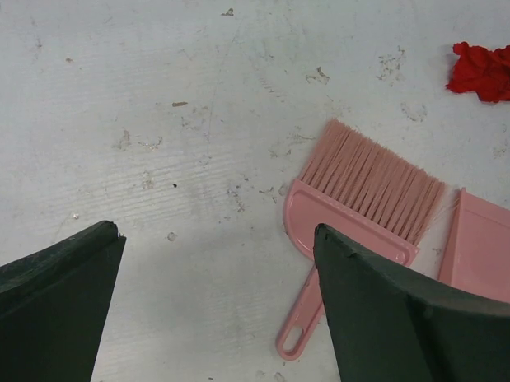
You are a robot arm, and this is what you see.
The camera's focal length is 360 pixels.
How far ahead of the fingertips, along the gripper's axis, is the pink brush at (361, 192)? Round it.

11 centimetres.

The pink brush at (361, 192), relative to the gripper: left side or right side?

Right.

